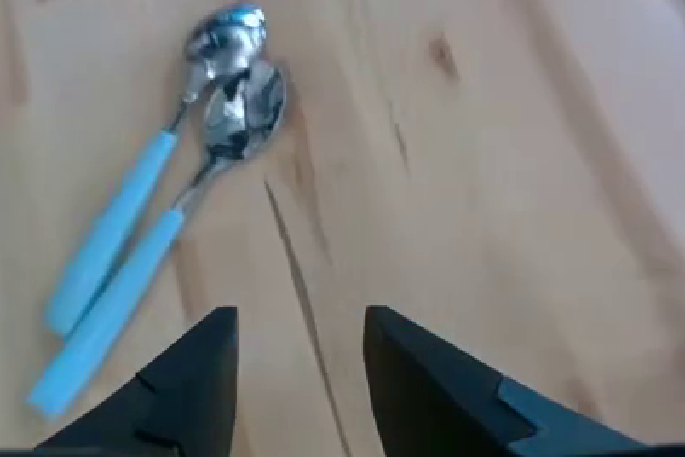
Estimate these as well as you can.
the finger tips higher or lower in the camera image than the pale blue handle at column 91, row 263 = lower
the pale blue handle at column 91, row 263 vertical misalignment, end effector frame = 3 cm down
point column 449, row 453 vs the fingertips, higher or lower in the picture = lower
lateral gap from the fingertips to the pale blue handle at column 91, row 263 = 8 cm to the left
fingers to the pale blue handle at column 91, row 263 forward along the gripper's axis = 10 cm
